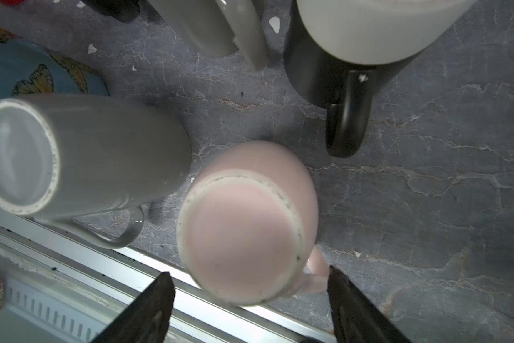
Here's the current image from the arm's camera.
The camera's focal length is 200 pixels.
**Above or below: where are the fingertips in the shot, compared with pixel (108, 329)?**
Above

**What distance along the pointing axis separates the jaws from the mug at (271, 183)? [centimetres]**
About 0.8 centimetres

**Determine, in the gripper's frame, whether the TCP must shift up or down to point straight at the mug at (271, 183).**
Up

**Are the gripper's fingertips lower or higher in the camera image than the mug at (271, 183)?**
Lower

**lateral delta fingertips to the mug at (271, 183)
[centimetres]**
Right: 0.9 centimetres

